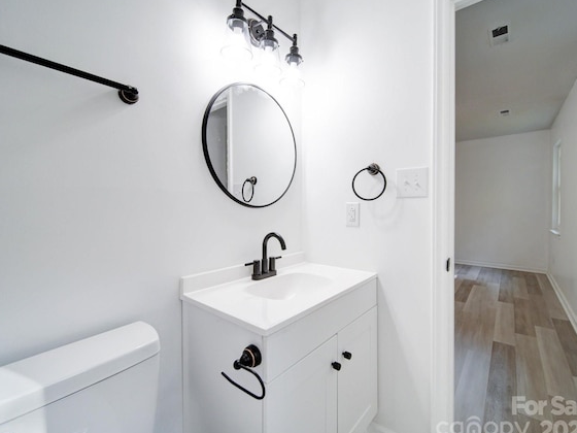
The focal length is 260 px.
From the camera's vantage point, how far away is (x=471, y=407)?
158cm

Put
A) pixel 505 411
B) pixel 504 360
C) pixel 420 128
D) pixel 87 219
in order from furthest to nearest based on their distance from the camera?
pixel 504 360 → pixel 505 411 → pixel 420 128 → pixel 87 219

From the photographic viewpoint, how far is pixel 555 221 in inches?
157

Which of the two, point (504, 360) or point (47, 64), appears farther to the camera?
point (504, 360)

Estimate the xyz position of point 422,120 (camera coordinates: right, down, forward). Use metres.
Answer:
(0.61, -0.44, 1.16)

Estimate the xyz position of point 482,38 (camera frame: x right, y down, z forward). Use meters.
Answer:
(1.55, -1.42, 2.02)

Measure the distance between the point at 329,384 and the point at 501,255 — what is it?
17.8 ft

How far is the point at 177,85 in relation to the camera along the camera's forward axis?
39.8 inches

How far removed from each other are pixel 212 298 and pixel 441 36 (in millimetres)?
1446

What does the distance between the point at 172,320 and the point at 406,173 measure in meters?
1.18

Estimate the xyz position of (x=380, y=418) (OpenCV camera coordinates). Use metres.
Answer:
(0.46, 1.00, 1.32)

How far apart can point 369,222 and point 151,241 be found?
100cm

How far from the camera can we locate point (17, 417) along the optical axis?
1.75 ft

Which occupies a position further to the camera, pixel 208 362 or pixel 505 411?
pixel 505 411

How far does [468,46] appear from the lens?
2141 mm

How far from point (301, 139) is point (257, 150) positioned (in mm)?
385

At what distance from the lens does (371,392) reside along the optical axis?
1.26 m

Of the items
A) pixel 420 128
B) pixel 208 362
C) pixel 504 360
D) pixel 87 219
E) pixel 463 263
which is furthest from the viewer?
pixel 463 263

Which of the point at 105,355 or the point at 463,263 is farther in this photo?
the point at 463,263

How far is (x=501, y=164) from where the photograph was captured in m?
4.76

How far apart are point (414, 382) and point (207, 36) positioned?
1.81 metres

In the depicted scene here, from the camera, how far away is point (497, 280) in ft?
13.3

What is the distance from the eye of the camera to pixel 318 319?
3.08ft
